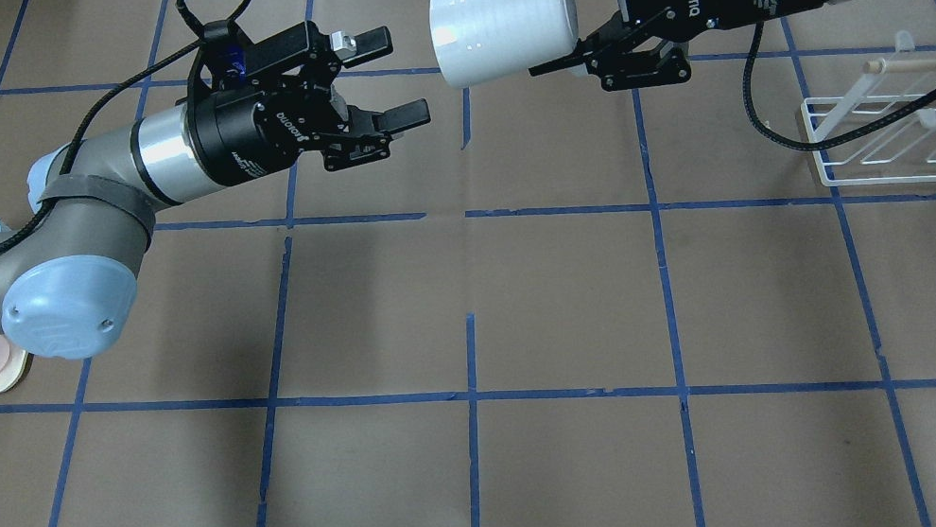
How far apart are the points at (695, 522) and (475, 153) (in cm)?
52.1
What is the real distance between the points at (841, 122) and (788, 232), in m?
0.157
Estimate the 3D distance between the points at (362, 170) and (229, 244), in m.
0.204
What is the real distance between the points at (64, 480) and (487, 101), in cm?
71.6
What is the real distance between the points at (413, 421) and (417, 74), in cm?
50.2
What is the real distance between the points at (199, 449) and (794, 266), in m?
0.759
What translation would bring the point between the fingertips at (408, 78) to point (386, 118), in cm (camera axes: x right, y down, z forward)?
-2.2, 2.4, 4.7
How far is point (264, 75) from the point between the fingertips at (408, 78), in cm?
11.1
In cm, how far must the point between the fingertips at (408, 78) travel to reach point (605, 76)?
15.3
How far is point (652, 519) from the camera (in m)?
0.720
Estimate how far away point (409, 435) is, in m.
0.771
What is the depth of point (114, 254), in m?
0.474
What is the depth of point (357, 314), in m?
0.835
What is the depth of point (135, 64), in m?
1.017
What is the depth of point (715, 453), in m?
0.745
